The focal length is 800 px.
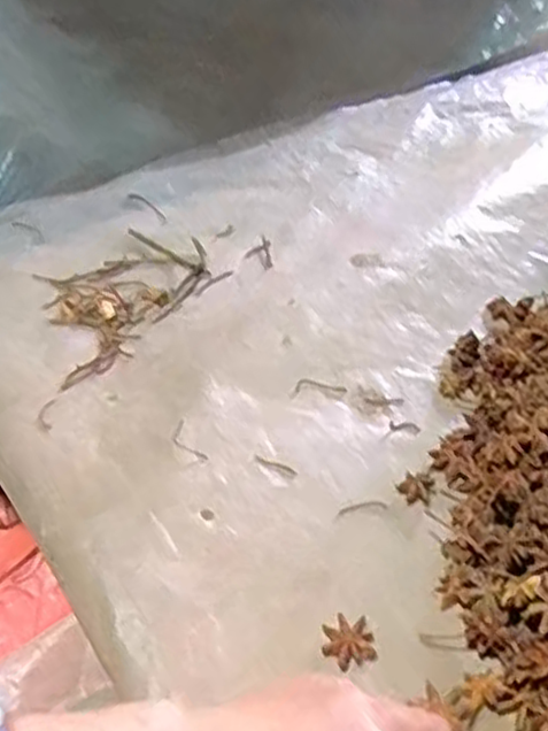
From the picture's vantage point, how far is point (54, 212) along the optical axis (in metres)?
0.81

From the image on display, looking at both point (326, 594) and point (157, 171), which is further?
point (157, 171)

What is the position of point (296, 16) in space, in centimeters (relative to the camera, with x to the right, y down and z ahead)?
(3.8, -57.5, 129.2)

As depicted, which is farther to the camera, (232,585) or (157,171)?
(157,171)

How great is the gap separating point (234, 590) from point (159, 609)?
0.04 metres

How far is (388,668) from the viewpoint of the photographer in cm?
45.0

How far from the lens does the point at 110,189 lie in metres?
0.85

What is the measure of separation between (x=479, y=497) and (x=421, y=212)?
0.33 m

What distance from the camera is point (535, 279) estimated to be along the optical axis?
69.7 centimetres

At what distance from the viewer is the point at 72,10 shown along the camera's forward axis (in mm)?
1076

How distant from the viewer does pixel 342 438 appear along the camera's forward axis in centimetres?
56.2

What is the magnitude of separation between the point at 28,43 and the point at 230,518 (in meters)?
0.80

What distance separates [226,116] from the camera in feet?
4.25

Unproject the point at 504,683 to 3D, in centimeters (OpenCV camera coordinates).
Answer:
(12.3, 16.8, 42.7)

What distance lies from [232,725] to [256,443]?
232 millimetres

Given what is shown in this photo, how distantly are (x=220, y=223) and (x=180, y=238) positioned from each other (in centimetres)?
4.2

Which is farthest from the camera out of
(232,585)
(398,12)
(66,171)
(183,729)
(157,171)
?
(398,12)

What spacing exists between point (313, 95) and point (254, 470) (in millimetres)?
999

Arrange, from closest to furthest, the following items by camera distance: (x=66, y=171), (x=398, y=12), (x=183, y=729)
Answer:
(x=183, y=729)
(x=66, y=171)
(x=398, y=12)

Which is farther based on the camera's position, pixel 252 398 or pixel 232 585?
pixel 252 398

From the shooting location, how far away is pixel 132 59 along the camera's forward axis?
1170 millimetres

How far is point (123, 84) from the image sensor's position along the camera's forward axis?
3.832 feet

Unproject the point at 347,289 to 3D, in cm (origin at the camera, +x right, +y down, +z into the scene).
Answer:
(6.1, -6.4, 65.7)
